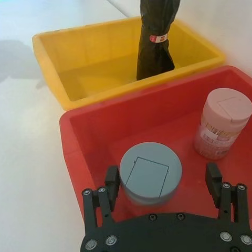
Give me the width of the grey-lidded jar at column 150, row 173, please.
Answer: 2.0 inches
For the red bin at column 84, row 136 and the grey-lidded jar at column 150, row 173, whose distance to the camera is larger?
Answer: the red bin
